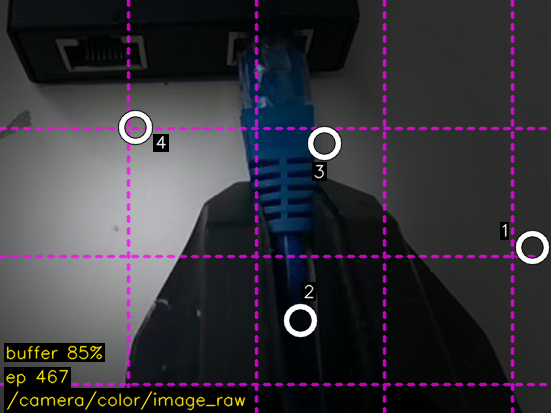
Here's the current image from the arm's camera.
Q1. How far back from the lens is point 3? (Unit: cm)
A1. 11.6

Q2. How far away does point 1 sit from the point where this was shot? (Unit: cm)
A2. 11.7

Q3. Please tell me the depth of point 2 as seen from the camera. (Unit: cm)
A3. 8.7

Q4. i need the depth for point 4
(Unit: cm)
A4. 11.4

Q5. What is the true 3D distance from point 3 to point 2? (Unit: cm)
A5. 3.9

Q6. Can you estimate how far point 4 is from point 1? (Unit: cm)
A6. 7.5

